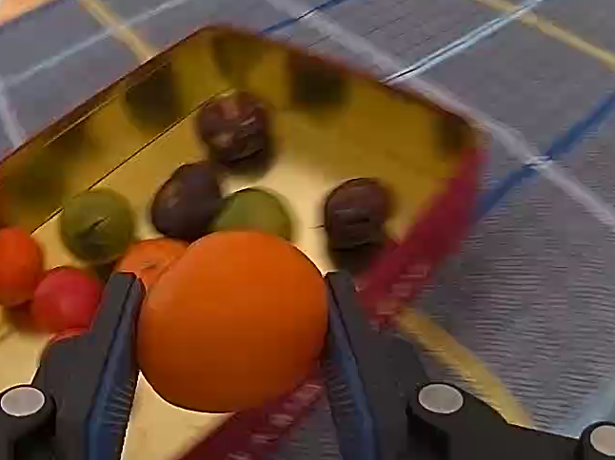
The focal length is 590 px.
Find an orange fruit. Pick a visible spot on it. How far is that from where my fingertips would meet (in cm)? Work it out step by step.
Where the fingertips would meet: at (235, 305), depth: about 12.9 cm
Orange fruit: at (234, 318), depth: about 9.7 cm
Forward = object depth - fingertip depth = 9.7 - 12.9 = -3.2 cm
Right of the fingertips: about 0.0 cm
Down from the fingertips: about -0.7 cm
Distance = sqrt(forward^2 + right^2 + down^2) = sqrt((-3.2)^2 + 0.0^2 + (-0.7)^2) = 3.3 cm
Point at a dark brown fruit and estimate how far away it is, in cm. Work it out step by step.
Location: (356, 212)
Opposite edges: (322, 217), (392, 209)
Apparent size = sqrt((392 - 322)^2 + (217 - 209)^2) = 70 px
Actual size: about 2.9 cm
Depth = focal length * actual size / apparent size = 590 * 2.9 / 70 = 24.4 cm
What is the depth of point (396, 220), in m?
0.26
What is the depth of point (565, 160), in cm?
25.9
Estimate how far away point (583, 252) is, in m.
0.22
